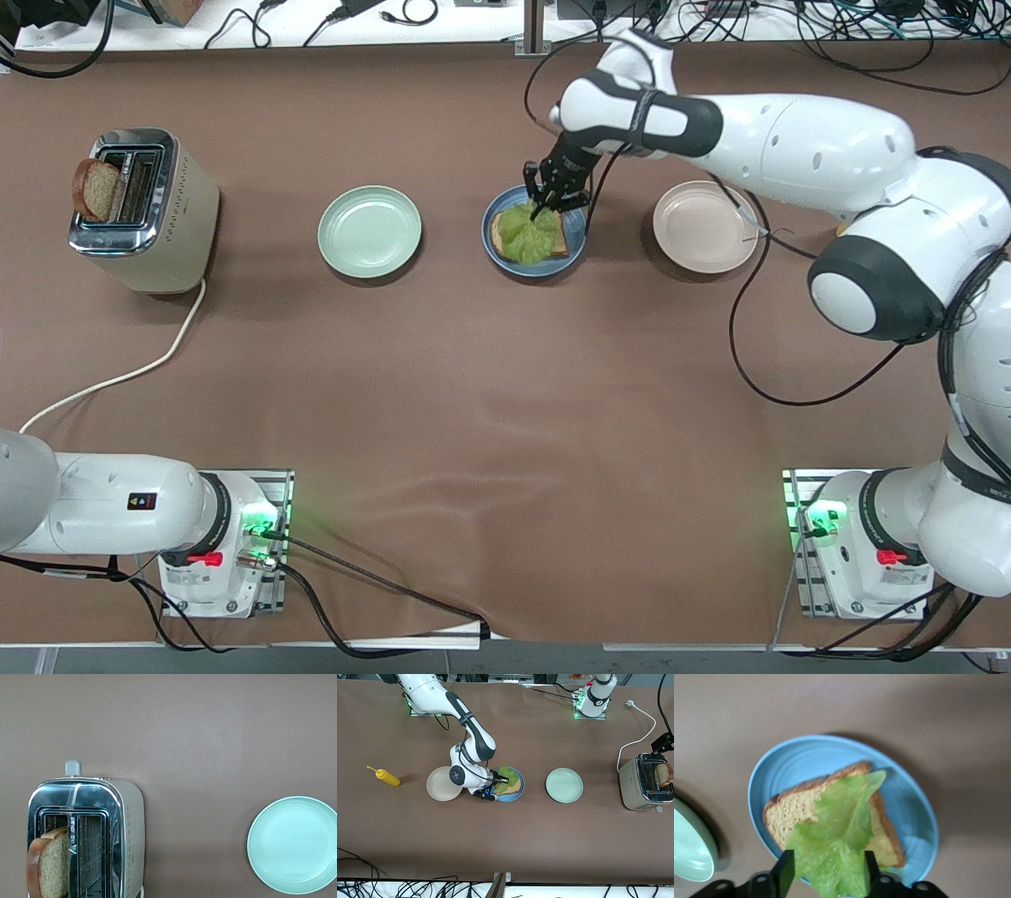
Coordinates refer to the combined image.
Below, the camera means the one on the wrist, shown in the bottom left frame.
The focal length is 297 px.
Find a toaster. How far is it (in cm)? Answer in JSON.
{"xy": [122, 839], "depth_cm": 45.0}
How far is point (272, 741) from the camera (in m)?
0.601
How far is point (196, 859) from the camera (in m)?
0.622
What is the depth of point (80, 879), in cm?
46.0
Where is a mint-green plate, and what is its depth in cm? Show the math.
Position in the image: (297, 845)
Opposite edges: (297, 796), (297, 894)
Size in pixels = 894 - 796 = 98 px
Real size: about 20.0 cm
Distance from the camera = focal length * real size / size in pixels = 297 * 20.0 / 98 = 60.6 cm
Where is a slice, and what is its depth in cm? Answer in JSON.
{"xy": [49, 866], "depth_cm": 42.9}
